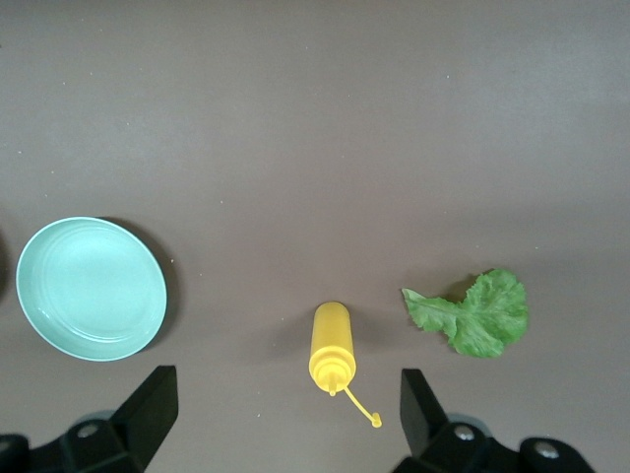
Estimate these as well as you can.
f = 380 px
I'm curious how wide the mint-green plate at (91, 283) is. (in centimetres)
It's about 19.8 cm across.
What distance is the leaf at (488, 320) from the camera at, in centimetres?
It's roughly 49.9 cm from the lens.
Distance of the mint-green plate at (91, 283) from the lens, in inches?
About 20.2 in.
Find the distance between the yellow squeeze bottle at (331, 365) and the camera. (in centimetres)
About 36.6 cm from the camera.
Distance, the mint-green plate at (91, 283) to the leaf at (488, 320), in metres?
roughly 0.536 m
